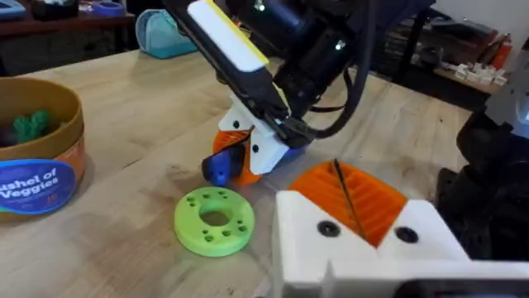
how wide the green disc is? 8.5 cm
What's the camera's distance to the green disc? 30.7 cm
